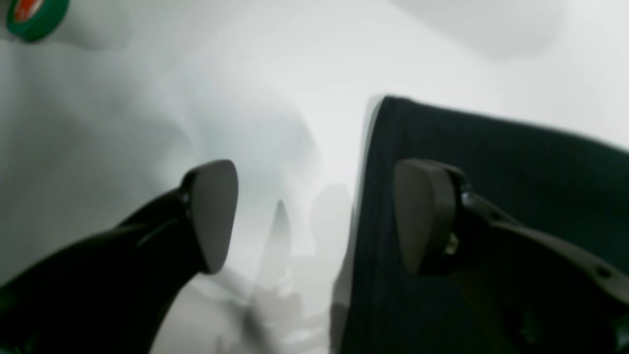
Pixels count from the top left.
Prompt: Check whether the distance from the camera to the green tape roll at pixel column 34, row 16 is below 9 cm. Write 1 for yes and 0 for no.
Response: 0

Prompt: Check whether the distance from the camera to the spot at column 253, row 290 is below 40 cm. Write 1 for yes and 0 for no.
Response: 1

Prompt: Check whether the distance from the camera to the spot at column 362, row 308 is below 33 cm. Write 1 for yes and 0 for no.
Response: 1

Prompt: Check whether the distance from the camera to the spot at column 230, row 307 is below 8 cm. Write 1 for yes and 0 for no.
Response: 0

Prompt: Check whether the distance from the camera to the spot at column 288, row 135 is below 10 cm. Write 1 for yes and 0 for no.
Response: 0

